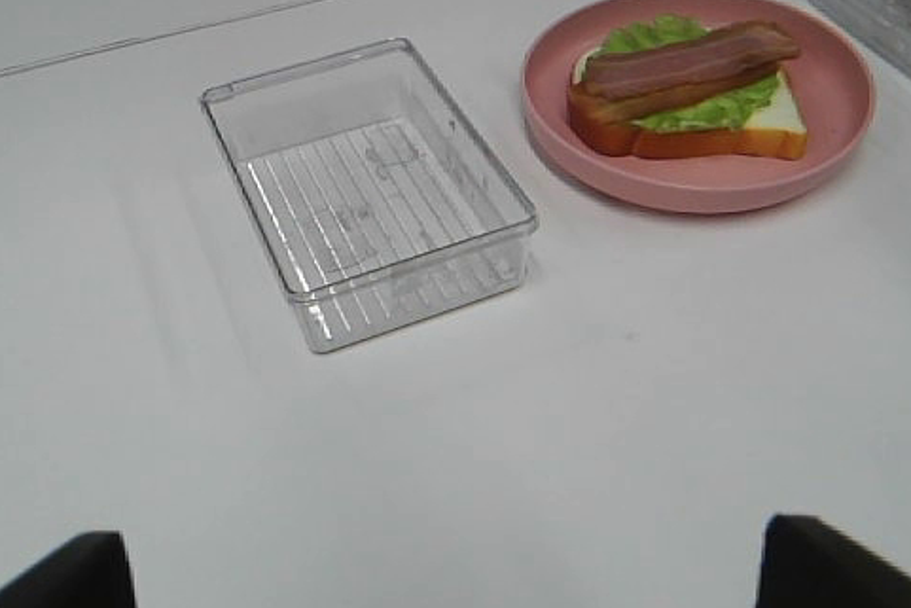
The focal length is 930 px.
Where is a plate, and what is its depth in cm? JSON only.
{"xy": [832, 80], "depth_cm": 58.4}
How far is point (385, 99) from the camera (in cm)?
59.8
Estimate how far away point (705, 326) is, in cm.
47.9
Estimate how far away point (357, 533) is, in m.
0.41
